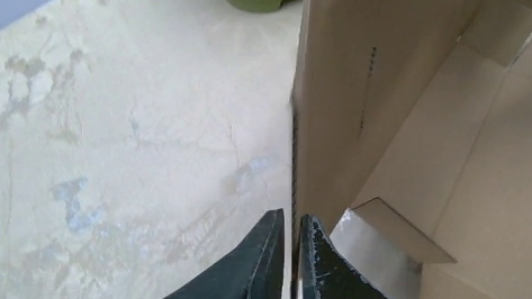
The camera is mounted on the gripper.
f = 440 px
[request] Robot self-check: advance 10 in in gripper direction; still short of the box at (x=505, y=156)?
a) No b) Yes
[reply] a
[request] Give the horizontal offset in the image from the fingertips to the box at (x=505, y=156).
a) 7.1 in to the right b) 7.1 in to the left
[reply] a
